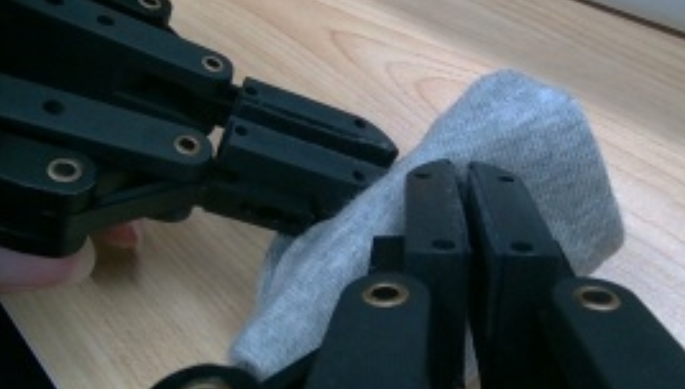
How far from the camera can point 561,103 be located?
0.09m

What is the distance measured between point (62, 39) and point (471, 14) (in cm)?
14.0

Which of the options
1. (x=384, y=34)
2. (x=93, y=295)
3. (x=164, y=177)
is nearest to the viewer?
(x=164, y=177)

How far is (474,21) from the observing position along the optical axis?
0.666 feet

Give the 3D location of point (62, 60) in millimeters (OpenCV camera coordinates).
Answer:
(-60, -29, 128)

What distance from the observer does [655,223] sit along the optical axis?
0.14 m

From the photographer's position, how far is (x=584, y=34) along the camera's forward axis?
0.19 metres

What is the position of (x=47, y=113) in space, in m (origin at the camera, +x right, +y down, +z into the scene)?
(-0.052, -0.014, 0.106)

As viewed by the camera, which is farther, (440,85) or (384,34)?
(384,34)

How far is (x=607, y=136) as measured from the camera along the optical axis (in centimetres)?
15.9

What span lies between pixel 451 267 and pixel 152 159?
0.07 meters

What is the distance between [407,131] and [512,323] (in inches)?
4.50

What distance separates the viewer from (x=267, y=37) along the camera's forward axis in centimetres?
22.4

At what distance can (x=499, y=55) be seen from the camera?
0.19m

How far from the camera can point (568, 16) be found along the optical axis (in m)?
0.19

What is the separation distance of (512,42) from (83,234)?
150mm

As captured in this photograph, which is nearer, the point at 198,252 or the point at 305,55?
the point at 198,252

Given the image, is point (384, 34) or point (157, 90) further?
point (384, 34)

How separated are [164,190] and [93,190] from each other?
15 mm

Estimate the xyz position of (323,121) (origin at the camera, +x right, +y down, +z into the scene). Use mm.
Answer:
(-4, -17, 133)

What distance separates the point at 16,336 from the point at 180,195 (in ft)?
0.28

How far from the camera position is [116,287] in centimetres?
16.8

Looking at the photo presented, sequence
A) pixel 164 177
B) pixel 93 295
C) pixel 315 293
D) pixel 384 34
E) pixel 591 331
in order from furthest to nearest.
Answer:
pixel 384 34 → pixel 93 295 → pixel 164 177 → pixel 315 293 → pixel 591 331
